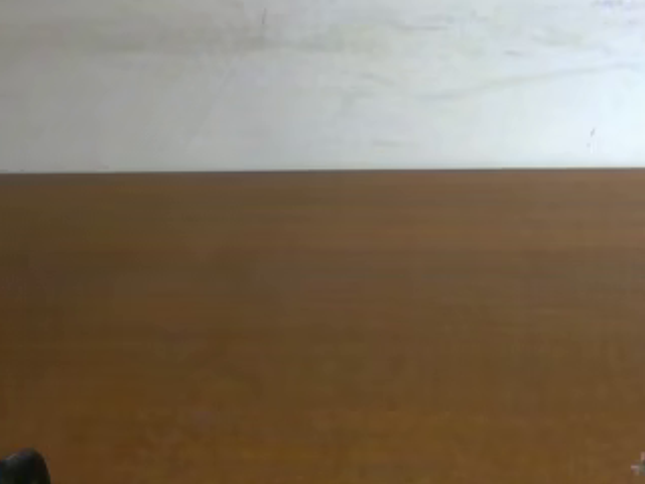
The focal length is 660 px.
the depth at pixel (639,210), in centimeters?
The depth is 50.9 cm.
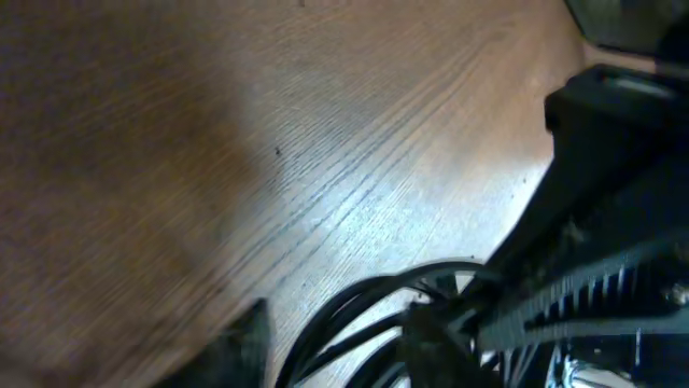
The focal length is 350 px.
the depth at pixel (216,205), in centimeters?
The depth is 15.5 cm.
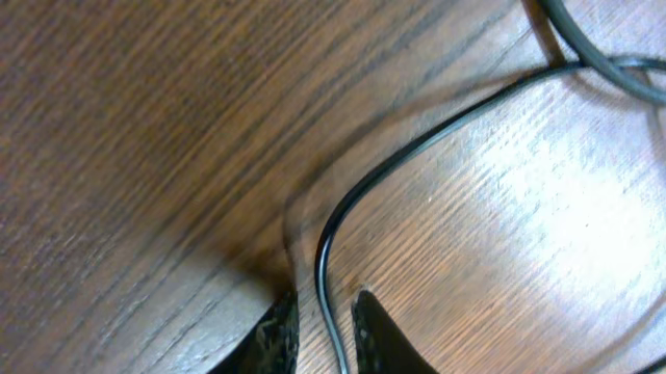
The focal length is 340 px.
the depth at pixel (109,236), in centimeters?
The depth is 8.0 cm.
